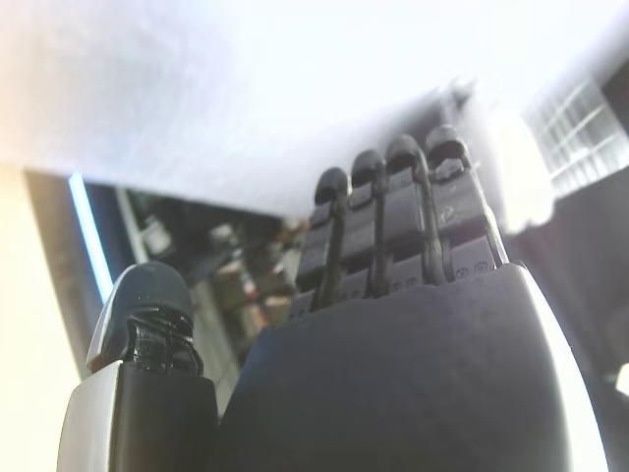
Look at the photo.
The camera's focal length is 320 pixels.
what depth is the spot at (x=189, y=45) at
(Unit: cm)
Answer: 20.1
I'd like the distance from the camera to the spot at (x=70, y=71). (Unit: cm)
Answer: 18.2
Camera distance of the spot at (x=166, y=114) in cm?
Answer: 25.1
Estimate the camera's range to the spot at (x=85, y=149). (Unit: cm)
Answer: 25.0
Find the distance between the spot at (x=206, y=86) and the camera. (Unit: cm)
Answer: 23.9
